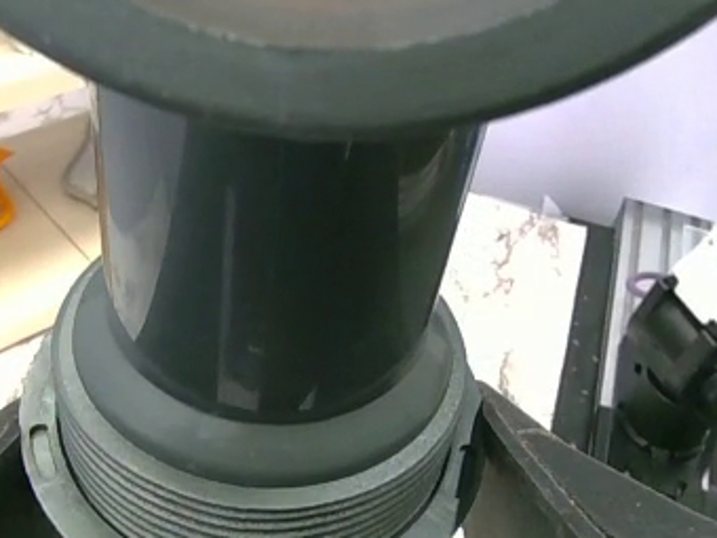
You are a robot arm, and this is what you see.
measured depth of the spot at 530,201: 940 millimetres.
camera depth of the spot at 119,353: 101 millimetres.
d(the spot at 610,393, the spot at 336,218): 670 millimetres.
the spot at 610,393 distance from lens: 707 millimetres.
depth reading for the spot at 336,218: 82 millimetres.
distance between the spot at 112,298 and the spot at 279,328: 24 millimetres.
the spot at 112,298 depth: 100 millimetres.
